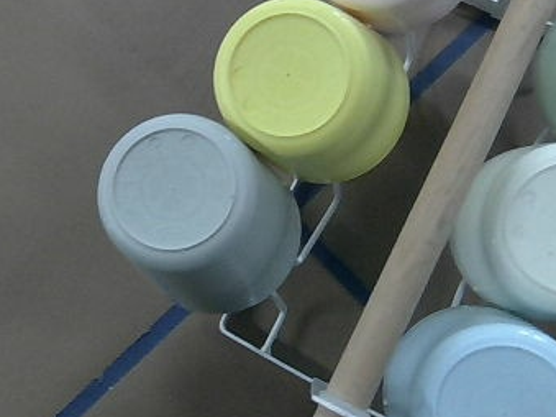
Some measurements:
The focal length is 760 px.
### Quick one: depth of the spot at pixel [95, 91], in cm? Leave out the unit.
43.7

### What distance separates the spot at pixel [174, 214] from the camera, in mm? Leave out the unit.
264

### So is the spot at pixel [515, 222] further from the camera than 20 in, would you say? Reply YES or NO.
NO

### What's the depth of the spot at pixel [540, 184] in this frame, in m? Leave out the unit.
0.261

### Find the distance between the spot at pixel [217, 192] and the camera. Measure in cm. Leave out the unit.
26.4

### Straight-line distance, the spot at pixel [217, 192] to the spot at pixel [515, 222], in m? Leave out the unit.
0.102

